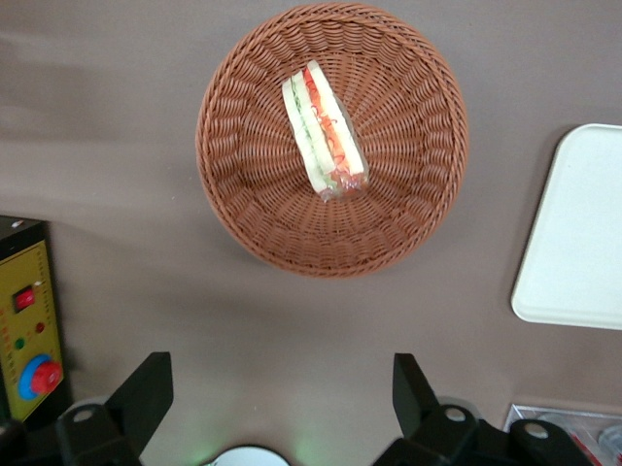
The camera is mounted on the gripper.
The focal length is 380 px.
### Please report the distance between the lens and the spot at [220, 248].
approximately 20.0 inches

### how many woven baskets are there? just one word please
one

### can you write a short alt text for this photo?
a wrapped sandwich lies in a round brown wicker basket, with a white tray off to the right.

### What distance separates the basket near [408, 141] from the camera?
approximately 17.2 inches

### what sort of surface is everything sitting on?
it's all on a plain, smooth grey surface.

